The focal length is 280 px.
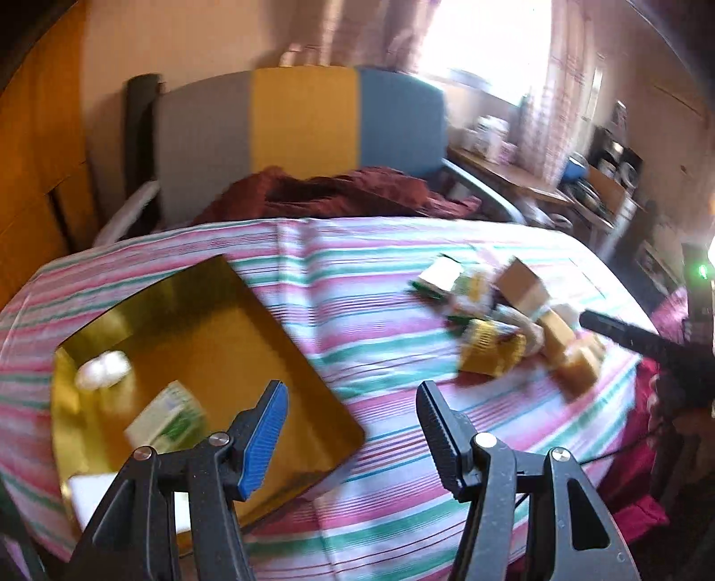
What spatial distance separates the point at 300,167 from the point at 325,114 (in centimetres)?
21.8

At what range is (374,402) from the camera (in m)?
0.252

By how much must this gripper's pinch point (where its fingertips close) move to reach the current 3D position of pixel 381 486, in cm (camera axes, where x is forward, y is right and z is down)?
(6.6, 2.5, 11.1)

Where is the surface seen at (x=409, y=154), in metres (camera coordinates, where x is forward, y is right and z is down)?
(0.920, 0.224, -0.612)

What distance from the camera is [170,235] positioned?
437 millimetres

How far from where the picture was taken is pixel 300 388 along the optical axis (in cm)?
25.7

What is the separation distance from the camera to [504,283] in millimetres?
322

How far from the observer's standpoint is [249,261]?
38.7cm

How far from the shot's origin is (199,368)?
0.853ft

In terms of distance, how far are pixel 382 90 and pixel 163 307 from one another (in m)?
1.005

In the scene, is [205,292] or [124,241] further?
[124,241]

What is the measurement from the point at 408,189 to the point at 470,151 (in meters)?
0.940

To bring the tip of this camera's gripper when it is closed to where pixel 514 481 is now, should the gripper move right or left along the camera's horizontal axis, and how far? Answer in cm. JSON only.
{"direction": "right", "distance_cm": 4.4}

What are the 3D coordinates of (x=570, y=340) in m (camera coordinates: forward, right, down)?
(0.290, 0.302, 0.038)

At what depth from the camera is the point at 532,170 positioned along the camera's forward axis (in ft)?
3.940

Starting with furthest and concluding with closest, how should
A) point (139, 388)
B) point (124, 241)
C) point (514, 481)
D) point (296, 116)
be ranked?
point (296, 116) → point (124, 241) → point (139, 388) → point (514, 481)

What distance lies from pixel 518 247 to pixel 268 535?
660 millimetres

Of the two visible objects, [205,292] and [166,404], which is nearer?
[166,404]

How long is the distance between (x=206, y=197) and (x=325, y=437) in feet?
3.124

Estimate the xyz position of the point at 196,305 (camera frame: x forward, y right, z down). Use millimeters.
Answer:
(319, -202, -10)

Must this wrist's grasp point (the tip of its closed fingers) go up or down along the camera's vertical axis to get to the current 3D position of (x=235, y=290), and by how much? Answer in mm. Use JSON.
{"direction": "up", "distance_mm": 64}

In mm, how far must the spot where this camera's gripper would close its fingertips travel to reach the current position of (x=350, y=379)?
143

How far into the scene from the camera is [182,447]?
0.650 ft

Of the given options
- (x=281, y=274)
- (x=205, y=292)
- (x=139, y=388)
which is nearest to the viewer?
(x=139, y=388)

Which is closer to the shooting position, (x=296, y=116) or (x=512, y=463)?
(x=512, y=463)

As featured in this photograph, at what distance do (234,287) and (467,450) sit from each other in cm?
32.4

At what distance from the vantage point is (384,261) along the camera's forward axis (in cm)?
41.7
